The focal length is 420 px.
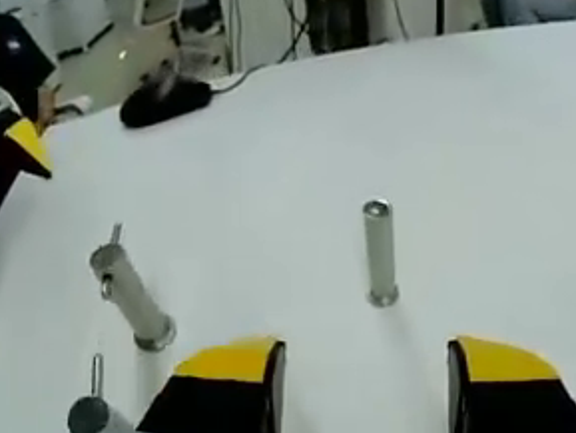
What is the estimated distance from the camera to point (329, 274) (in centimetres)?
24.9

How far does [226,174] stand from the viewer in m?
0.349

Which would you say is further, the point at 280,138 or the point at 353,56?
the point at 353,56

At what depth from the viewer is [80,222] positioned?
1.083 feet

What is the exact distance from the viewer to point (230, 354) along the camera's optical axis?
0.338 ft

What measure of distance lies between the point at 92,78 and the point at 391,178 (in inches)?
137.09

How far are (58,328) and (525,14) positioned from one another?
75.41 inches

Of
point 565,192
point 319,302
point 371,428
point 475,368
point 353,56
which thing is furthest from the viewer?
point 353,56

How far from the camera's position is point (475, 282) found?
8.73 inches

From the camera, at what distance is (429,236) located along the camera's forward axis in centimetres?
25.6

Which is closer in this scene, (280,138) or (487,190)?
(487,190)

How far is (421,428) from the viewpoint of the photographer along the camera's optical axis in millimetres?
167

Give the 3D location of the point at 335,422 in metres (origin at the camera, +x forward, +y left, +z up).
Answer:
(0.178, -0.019, -0.096)

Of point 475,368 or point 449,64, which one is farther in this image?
point 449,64

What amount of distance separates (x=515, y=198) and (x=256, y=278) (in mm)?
183

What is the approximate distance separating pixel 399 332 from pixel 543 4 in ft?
5.999

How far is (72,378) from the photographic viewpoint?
214 mm

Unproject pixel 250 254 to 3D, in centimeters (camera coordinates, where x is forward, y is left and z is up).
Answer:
(27.3, 2.5, -2.5)

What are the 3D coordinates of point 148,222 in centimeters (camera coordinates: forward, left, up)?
(31.6, 10.8, -0.7)

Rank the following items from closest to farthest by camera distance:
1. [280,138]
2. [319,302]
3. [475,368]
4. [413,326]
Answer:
1. [475,368]
2. [413,326]
3. [319,302]
4. [280,138]

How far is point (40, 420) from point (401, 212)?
0.877ft

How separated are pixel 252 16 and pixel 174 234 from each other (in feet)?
5.859

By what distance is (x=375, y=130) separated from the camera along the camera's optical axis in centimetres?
36.2
